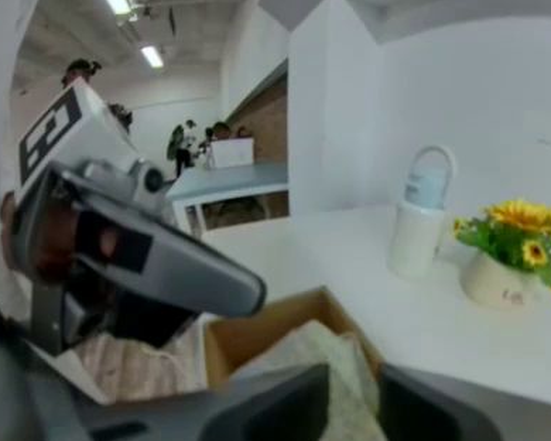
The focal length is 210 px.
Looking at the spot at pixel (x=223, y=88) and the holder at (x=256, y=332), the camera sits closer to the holder at (x=256, y=332).
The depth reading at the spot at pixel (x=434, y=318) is 21.0 centimetres.
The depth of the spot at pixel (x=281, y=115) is 168.5 centimetres.
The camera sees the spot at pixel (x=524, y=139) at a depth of 23.9 centimetres.
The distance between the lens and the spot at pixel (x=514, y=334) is 14.0 centimetres.
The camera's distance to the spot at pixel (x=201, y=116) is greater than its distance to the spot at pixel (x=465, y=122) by 542.8 centimetres.
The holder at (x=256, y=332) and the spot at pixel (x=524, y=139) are 58.6 centimetres apart.
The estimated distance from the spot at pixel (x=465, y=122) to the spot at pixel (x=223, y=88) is 499.3 centimetres.
